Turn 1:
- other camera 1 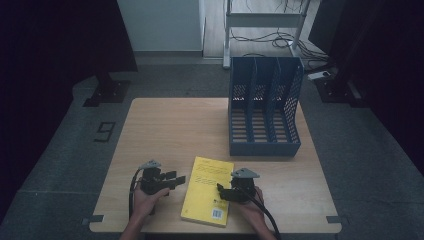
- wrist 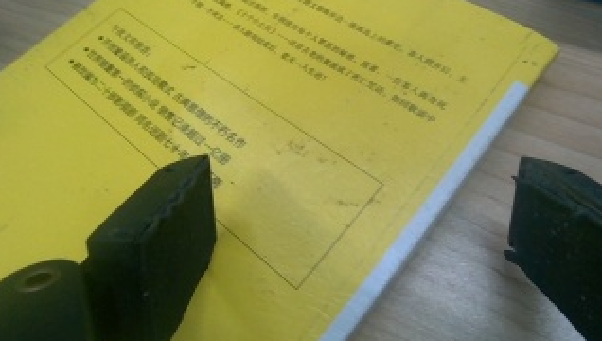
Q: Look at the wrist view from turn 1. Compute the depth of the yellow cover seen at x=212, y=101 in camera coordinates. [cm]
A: Approx. 12.8cm
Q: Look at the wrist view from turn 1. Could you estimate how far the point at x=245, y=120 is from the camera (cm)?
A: Approx. 12.2cm
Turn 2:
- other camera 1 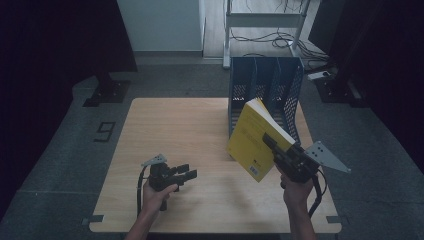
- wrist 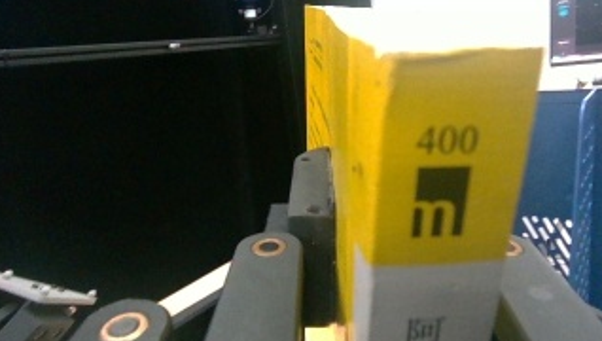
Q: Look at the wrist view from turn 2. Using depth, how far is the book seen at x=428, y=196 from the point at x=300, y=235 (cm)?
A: Approx. 3.9cm
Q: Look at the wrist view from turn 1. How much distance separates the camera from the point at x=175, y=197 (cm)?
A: Approx. 7.4cm
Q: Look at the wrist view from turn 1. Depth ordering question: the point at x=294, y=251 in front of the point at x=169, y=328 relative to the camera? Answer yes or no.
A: No
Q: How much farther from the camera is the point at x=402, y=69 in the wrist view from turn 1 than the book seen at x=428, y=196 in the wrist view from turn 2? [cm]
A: 7.6cm
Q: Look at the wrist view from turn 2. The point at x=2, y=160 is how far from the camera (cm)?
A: Approx. 111.4cm
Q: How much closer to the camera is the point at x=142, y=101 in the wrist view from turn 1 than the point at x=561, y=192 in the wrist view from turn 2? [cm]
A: 27.4cm
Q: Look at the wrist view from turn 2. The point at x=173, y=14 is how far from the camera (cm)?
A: Approx. 144.9cm
